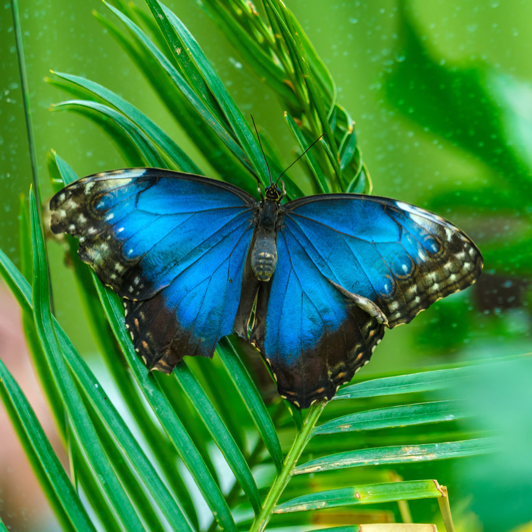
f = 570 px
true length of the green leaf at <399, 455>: 51 mm
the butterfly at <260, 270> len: 116 mm
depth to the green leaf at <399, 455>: 144 mm
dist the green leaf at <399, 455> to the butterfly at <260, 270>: 60 mm
